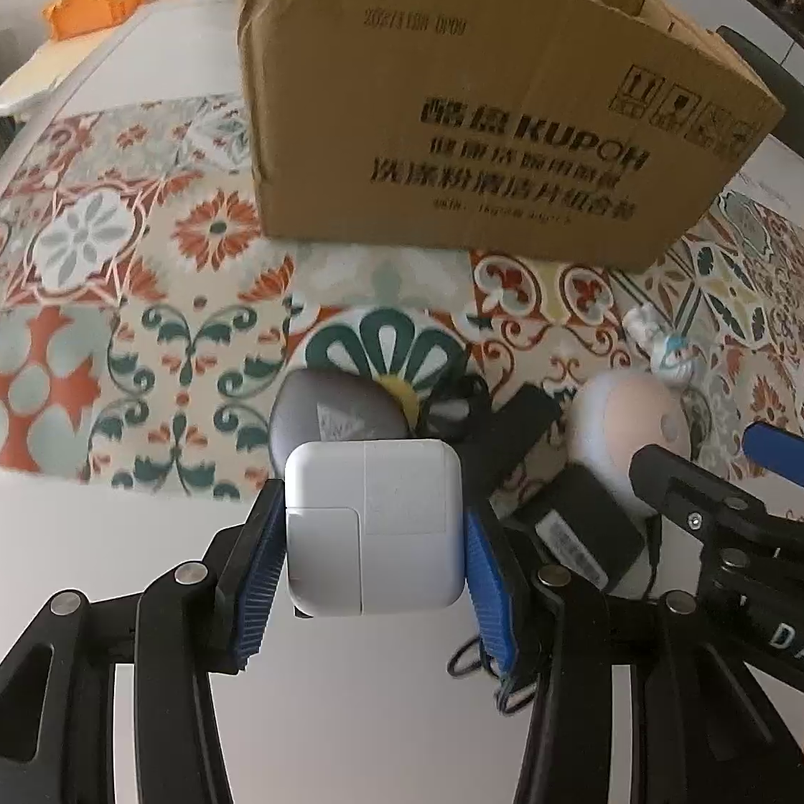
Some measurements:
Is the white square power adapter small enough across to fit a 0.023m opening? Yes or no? No
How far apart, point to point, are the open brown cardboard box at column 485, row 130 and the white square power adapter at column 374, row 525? 0.145m
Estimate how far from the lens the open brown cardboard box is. 0.146m
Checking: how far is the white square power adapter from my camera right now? 0.095m
